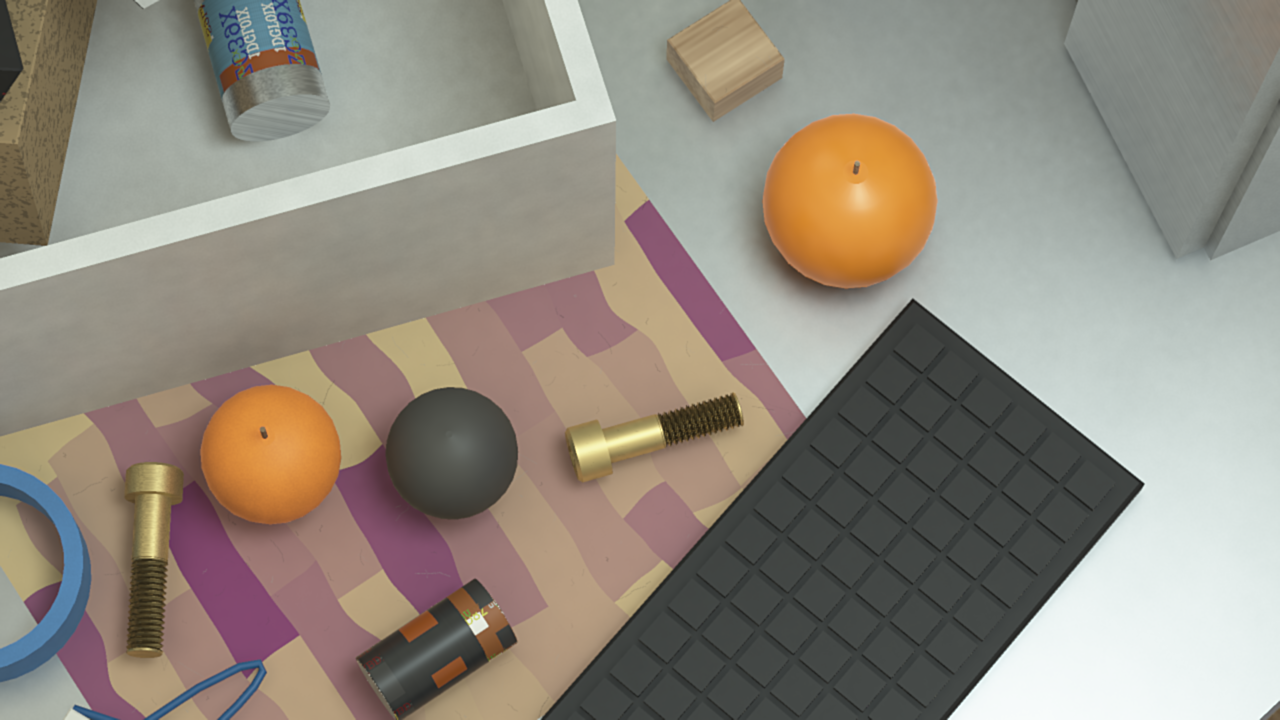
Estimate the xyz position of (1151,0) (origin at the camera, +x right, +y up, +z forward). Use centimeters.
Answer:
(21.2, 14.9, 137.2)

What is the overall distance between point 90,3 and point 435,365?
0.222 meters

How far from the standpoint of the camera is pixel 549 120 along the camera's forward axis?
4.316 ft

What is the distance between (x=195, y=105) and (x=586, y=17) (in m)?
0.182

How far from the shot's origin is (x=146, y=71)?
150.0cm

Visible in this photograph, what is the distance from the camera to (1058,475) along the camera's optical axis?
143.2 centimetres

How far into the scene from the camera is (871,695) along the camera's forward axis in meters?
1.401

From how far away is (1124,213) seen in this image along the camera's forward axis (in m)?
1.488

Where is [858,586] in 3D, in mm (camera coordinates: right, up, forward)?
(93, -97, 1419)

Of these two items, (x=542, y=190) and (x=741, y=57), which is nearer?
(x=542, y=190)

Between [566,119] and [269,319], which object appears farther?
[269,319]

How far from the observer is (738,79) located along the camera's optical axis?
148.0 cm

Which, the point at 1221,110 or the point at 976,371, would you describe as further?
the point at 976,371

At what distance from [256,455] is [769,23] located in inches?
12.51

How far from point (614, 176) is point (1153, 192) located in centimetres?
25.8

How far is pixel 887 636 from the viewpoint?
4.623 feet

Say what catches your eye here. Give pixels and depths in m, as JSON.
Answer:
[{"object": "battery", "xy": [437, 649], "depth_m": 1.389}, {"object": "bolt", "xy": [150, 551], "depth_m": 1.414}]

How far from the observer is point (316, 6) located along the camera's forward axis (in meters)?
1.511
